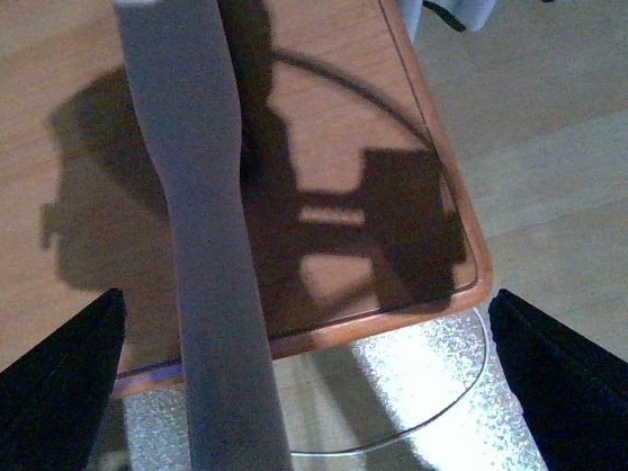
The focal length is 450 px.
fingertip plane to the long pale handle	81 millimetres.
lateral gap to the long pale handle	38 millimetres left.
